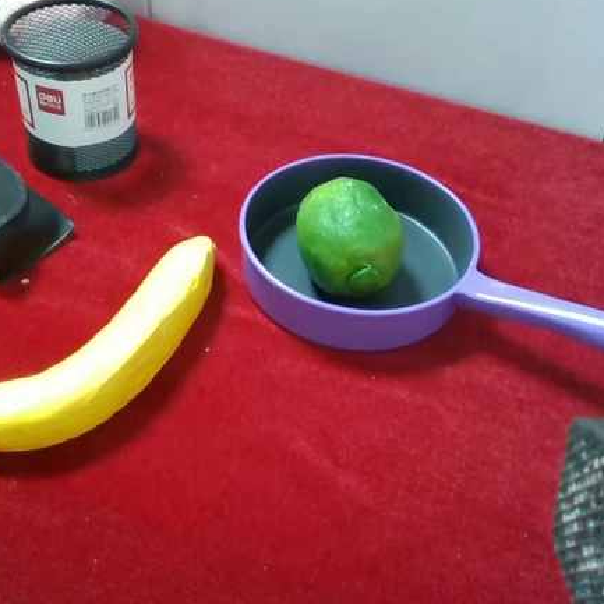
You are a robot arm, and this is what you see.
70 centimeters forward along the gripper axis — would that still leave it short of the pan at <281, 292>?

Nope

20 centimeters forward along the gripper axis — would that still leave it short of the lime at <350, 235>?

Yep

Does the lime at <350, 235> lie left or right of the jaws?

The answer is right.

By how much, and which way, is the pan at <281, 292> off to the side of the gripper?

Best guess: 0.049 meters to the right.

